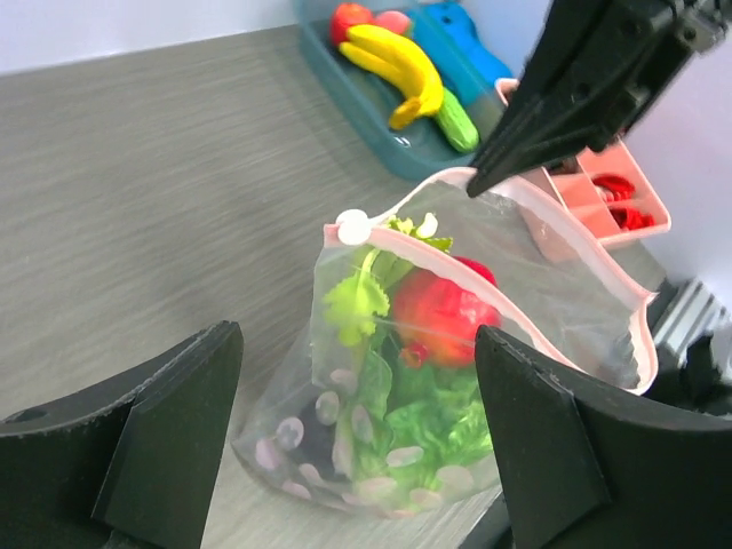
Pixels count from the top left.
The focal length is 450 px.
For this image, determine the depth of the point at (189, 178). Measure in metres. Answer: About 0.524 metres.
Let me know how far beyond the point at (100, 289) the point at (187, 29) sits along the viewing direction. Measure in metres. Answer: About 0.161 metres.
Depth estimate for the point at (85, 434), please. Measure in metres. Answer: About 0.065 metres.
